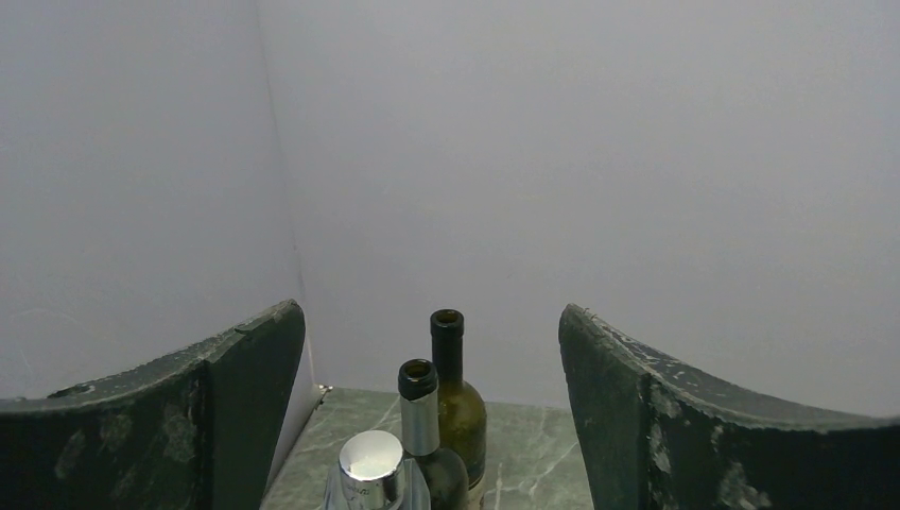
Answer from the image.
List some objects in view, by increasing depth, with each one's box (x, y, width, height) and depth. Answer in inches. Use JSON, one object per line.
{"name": "silver-capped clear bottle", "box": [323, 430, 108, 80], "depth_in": 8.9}
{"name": "dark green wine bottle", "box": [398, 359, 70, 151], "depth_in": 14.1}
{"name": "dark green wine bottle", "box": [431, 309, 56, 201], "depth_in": 16.4}

